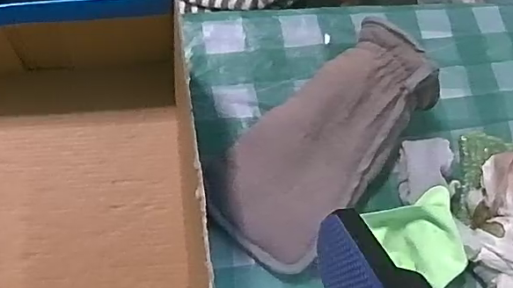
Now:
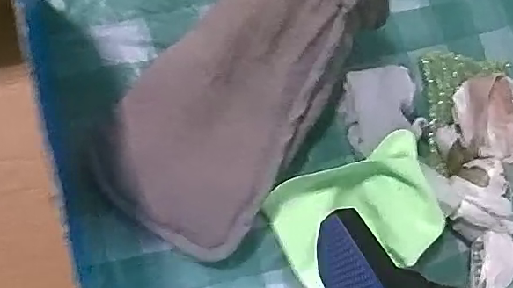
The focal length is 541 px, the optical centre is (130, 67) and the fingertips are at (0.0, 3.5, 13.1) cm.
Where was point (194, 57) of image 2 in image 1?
[293, 117]
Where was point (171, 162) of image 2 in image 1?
[267, 195]
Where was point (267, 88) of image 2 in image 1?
[344, 146]
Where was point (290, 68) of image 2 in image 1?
[362, 132]
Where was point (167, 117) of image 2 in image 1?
[269, 161]
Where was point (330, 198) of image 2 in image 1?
[381, 235]
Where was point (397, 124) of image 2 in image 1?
[437, 182]
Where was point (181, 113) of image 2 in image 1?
[279, 159]
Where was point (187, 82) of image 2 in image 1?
[286, 136]
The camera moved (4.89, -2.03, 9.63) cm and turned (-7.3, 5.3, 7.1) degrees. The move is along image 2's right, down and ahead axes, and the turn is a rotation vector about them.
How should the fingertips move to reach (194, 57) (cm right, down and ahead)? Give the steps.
Same point in image 1: (293, 117)
Lens distortion: too large to triangulate
Depth by eye: about 30.1 cm
Right of the camera = (x - centre x) * depth / focal length = (194 - 130) * 30.1 / 541 = 3.6 cm
Down from the camera = (y - centre y) * depth / focal length = (57 - 67) * 30.1 / 541 = -0.6 cm
Offset = (right, down, depth) - fingertips = (3.6, -0.6, 30.1) - (0.0, 3.5, 13.1) = (3.6, -4.1, 17.0) cm
Would the fingertips close on that exact spot? no
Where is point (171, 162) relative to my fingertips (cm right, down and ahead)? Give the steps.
Same point in image 1: (267, 195)
Lens distortion: too large to triangulate
Depth by eye: about 29.9 cm
Right of the camera = (x - centre x) * depth / focal length = (171 - 130) * 29.9 / 541 = 2.3 cm
Down from the camera = (y - centre y) * depth / focal length = (162 - 67) * 29.9 / 541 = 5.3 cm
Offset = (right, down, depth) - fingertips = (2.3, 5.3, 29.9) - (0.0, 3.5, 13.1) = (2.3, 1.8, 16.8) cm
Would the fingertips close on that exact spot? no
